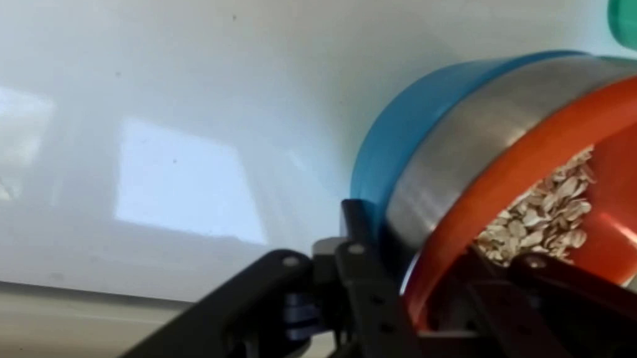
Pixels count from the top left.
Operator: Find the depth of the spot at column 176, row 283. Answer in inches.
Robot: 8.2
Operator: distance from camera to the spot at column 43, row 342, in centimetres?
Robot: 19.7
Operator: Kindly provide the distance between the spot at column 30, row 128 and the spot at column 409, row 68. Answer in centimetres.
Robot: 15.0
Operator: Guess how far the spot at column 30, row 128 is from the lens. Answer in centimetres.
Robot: 15.8
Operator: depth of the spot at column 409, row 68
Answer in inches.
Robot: 7.8
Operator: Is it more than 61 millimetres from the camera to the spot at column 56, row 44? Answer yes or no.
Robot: yes
